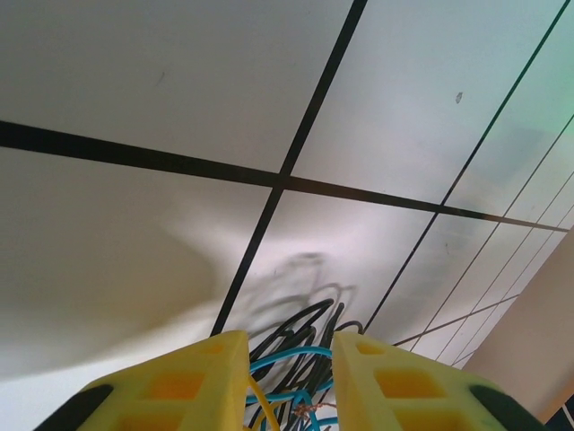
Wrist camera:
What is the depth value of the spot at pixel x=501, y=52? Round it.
It's 12 centimetres away.
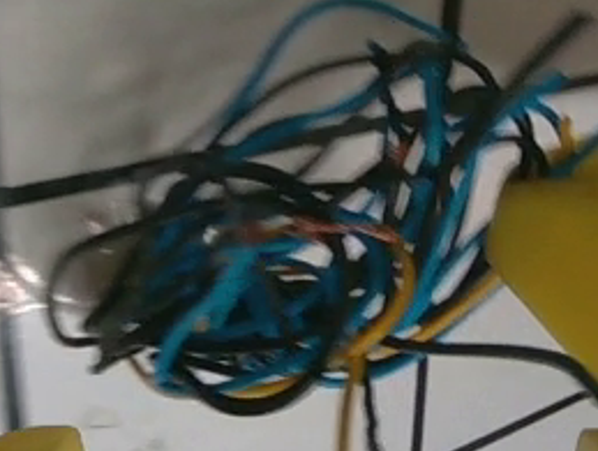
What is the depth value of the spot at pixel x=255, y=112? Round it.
It's 18 centimetres away.
